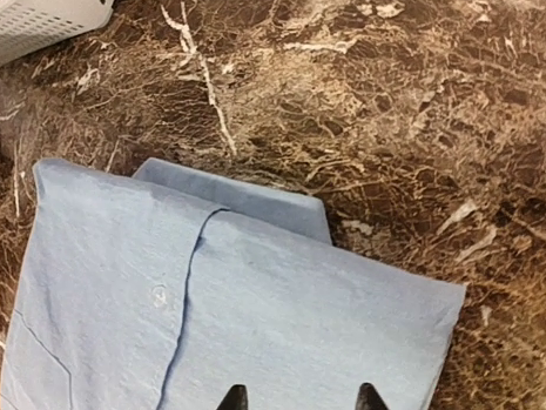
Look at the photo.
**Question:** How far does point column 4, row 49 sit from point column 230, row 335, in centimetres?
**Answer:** 40.6

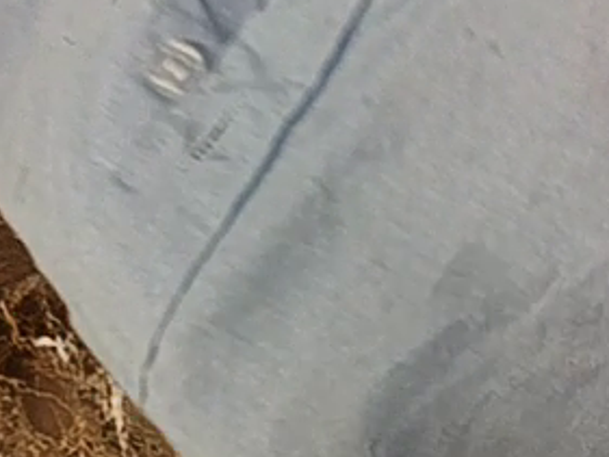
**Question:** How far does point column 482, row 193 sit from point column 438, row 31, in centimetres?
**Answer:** 3.0

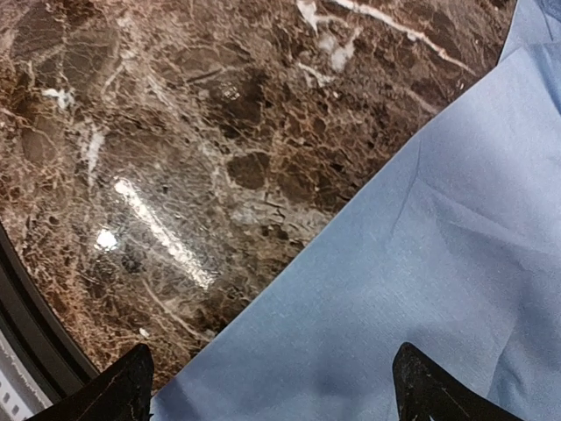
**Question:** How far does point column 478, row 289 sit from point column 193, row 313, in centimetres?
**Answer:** 12.7

